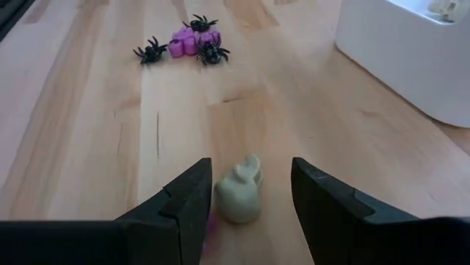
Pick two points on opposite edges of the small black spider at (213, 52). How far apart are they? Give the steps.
Actual size ≈ 2.4 cm
Opposite edges: (198, 52), (225, 53)
Size in pixels = √((225 − 198)² + (53 − 52)²) = 27 px
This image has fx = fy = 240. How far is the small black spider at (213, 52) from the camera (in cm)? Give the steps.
Distance = focal length × actual size ÷ size in pixels = 240 × 2.4 ÷ 27 = 21.3 cm
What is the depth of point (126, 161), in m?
0.134
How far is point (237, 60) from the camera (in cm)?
19.5
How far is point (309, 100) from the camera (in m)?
0.161
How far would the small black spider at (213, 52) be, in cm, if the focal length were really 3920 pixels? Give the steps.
Distance = focal length × actual size ÷ size in pixels = 3920 × 2.4 ÷ 27 = 348.4 cm
